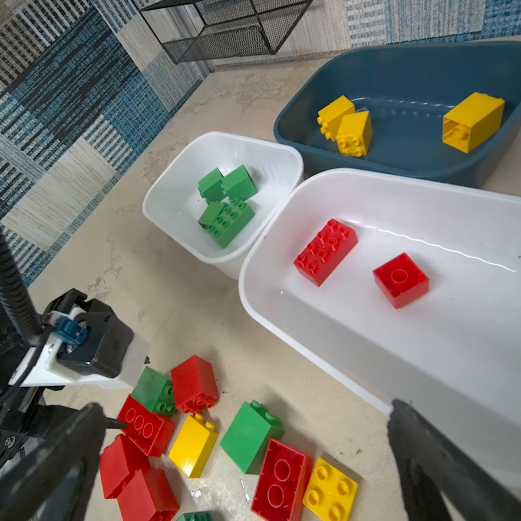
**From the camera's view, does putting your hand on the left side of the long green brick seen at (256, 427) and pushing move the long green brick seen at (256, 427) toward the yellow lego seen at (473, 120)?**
yes

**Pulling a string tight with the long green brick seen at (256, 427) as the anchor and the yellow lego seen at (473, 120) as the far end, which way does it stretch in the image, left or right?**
right

